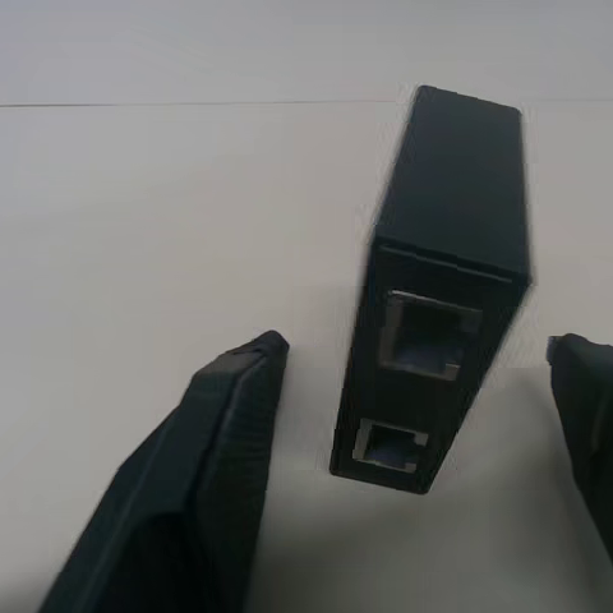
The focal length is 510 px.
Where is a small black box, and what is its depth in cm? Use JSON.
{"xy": [447, 276], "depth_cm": 6.1}
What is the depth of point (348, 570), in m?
0.082
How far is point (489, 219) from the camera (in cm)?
6.5
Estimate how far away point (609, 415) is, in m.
0.073
